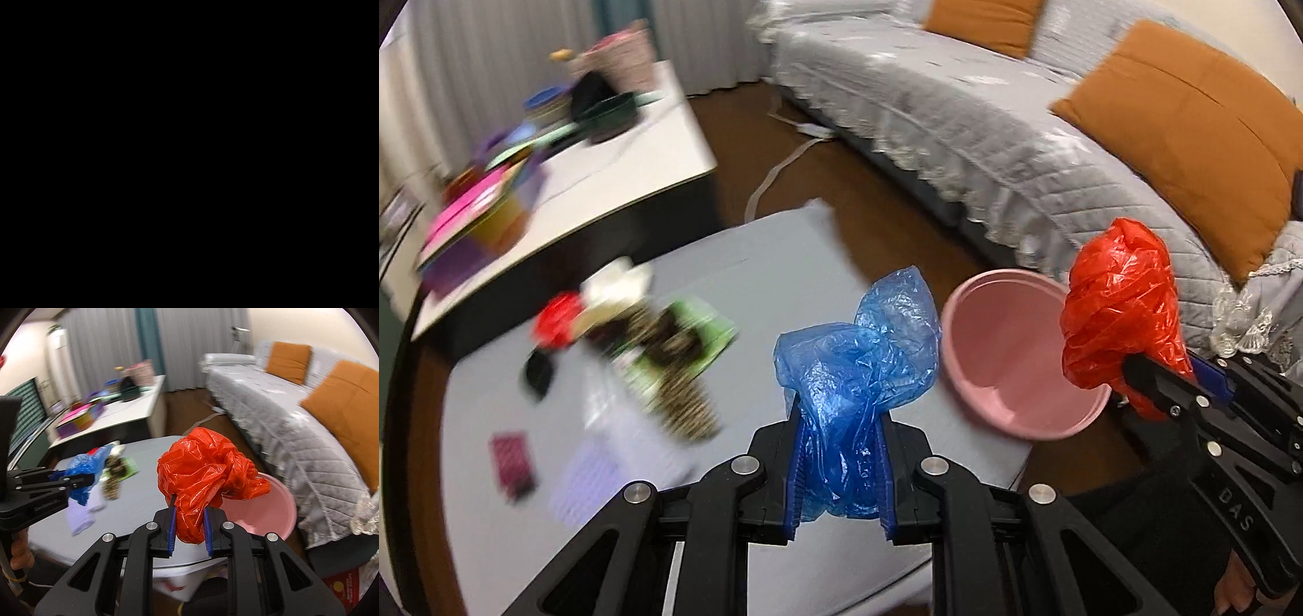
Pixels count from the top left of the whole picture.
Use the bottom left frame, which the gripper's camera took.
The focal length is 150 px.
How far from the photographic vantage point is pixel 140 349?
1.568 metres

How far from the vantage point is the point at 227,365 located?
56.81 inches

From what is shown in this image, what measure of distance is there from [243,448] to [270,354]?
108.3 cm

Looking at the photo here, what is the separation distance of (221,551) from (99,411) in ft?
2.593

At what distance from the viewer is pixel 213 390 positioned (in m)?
1.436

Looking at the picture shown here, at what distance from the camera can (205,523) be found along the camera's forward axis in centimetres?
8.7

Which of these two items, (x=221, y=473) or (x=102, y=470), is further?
(x=102, y=470)

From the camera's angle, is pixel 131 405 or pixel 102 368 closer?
pixel 131 405

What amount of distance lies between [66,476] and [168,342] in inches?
90.86

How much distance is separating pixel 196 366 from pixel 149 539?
237.8 cm

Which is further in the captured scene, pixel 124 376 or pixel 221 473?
pixel 124 376

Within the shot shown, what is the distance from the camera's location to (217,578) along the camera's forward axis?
30.6 cm

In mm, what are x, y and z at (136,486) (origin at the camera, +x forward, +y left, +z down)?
(393, 151, 64)

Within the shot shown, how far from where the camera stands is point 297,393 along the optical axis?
0.605 m

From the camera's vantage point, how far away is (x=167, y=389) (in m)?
2.122

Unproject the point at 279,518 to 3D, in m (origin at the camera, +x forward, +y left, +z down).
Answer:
(0.356, -0.273, 0.167)

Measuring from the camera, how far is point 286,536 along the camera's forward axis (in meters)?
0.258
